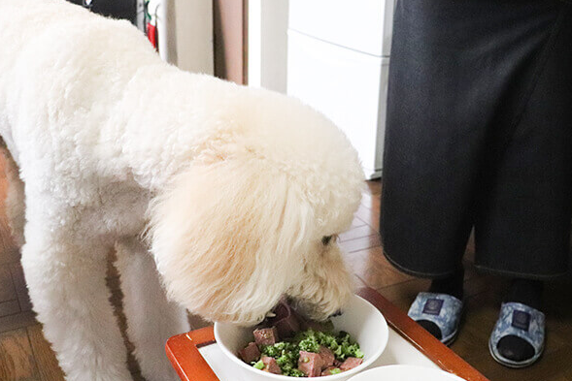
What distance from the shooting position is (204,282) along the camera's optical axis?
0.77 metres

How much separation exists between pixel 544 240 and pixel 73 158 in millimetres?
1040

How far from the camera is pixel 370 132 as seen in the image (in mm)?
2378

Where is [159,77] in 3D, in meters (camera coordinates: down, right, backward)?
(-0.18, -0.20, -0.99)

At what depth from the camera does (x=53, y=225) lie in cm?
105

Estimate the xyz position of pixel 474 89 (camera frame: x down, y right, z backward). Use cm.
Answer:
(-22, 40, -134)

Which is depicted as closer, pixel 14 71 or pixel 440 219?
pixel 14 71

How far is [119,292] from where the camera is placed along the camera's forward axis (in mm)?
1757

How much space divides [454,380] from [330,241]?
9.8 inches

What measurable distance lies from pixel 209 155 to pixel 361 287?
19.1 inches

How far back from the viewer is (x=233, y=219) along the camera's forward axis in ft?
2.43

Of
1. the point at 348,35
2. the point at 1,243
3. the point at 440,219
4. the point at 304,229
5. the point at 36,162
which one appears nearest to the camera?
the point at 304,229

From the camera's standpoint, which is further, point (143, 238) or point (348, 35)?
point (348, 35)

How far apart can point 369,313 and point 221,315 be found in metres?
0.26

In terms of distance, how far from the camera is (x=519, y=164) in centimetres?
139

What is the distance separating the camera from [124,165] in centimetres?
94

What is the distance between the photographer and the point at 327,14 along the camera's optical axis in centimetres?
242

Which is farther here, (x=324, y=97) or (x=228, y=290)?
(x=324, y=97)

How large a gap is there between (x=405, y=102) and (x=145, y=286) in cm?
71

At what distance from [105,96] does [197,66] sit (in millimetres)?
2356

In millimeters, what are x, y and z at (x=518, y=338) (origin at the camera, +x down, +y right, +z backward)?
(350, 548, -1457)

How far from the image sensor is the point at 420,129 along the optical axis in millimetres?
1417

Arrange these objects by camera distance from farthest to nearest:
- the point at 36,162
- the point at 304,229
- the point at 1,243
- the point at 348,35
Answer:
the point at 348,35, the point at 1,243, the point at 36,162, the point at 304,229
